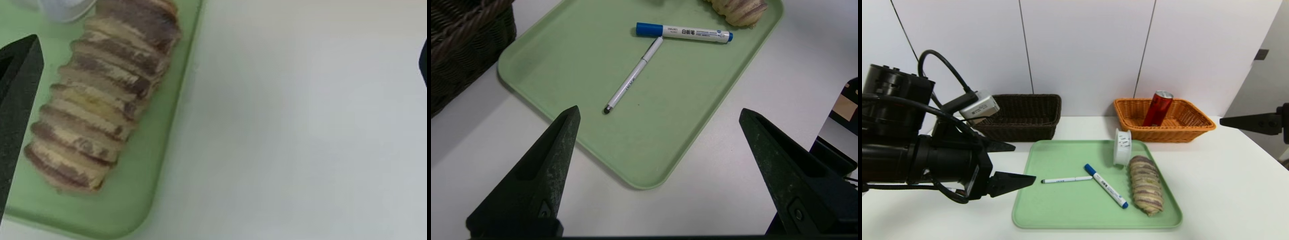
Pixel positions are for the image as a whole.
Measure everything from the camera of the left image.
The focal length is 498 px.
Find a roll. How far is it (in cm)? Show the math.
Position in the image: (106, 88)
Endpoints: (61, 65), (145, 111)
Apparent span = sqrt((145 - 61)^2 + (111 - 65)^2) = 96 px
Physical span: about 6.6 cm
Distance from the camera = focal length * physical span / apparent span = 498 * 6.6 / 96 = 34.2 cm
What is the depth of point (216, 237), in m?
0.336
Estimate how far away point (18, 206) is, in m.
0.356
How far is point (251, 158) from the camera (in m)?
0.349
